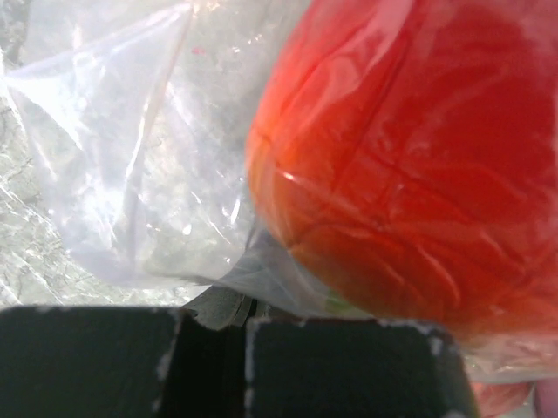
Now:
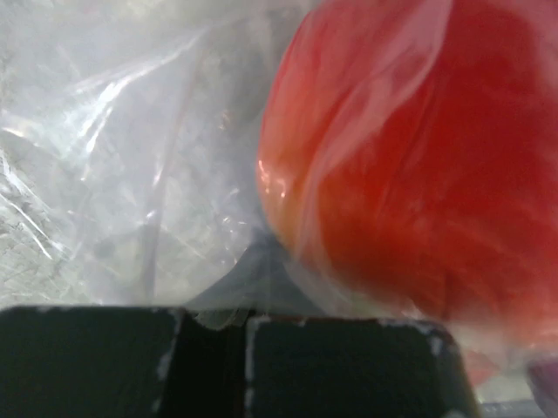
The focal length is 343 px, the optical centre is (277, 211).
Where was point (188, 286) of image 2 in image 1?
hidden
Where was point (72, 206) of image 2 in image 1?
[151, 221]
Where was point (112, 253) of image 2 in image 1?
[179, 267]
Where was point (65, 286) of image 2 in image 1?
[129, 292]
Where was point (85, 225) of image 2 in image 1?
[159, 239]
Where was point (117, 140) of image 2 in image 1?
[203, 166]
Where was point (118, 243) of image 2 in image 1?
[186, 258]
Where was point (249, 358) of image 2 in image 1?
on the gripper
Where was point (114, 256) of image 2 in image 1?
[180, 269]
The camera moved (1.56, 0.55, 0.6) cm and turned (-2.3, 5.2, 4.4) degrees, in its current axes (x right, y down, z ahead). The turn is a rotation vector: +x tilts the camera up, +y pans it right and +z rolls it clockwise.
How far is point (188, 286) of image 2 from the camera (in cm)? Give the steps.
Same point in image 1: hidden, so can't triangulate
Estimated depth ≈ 17.5 cm
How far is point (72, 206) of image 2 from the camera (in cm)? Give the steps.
Same point in image 1: (151, 221)
Lens distortion: small
Without the rotation = (151, 221) rotated by (2.3, -5.2, -4.4) degrees = (115, 219)
Shift in x = 115 - 72 = 43 px
Pixels from centre = 115 - 277 = -162 px
Depth = (focal length * move right - pixels from centre * move ahead) / shift = (343 * 1.56 - (-162) * 0.6) / 43 = (535.08 - (-97.2)) / 43 = 632.28 / 43 = 14.7 cm
